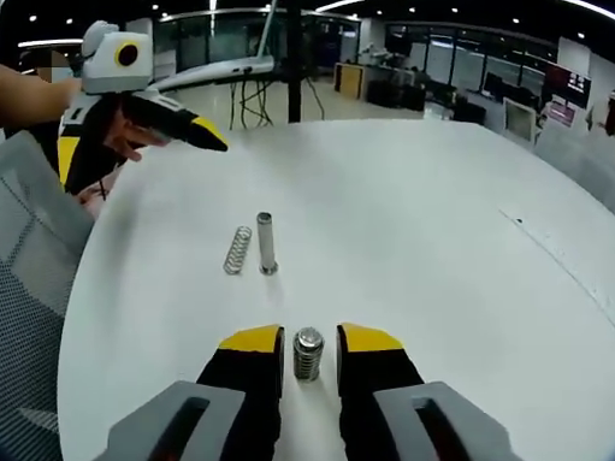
[request] What's the range from the camera to pixel [426, 22]?
[reply] 392.2 centimeters
[request] What's the range from the camera to pixel [230, 160]?
[reply] 40.7 centimeters
[request] What's the range from the camera to pixel [88, 281]?
[reply] 18.7 centimeters
[request] What's the range from the camera to pixel [246, 392]?
[reply] 6.2 centimeters
[request] What's the range from the camera to pixel [324, 350]?
[reply] 16.6 centimeters
